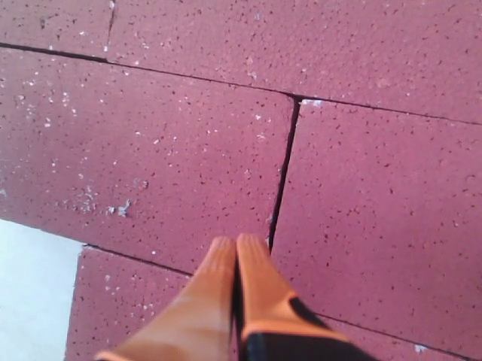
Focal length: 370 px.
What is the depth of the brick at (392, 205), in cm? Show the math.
Physical size ≈ 11.9 cm
Endpoints: (373, 329), (407, 115)
Size in pixels = √((407 − 373)² + (329 − 115)²) = 217 px
Depth = focal length × physical size ÷ size in pixels = 370 × 11.9 ÷ 217 = 20.3 cm
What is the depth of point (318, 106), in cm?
21.0
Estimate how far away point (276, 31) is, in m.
0.21
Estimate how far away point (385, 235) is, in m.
0.20
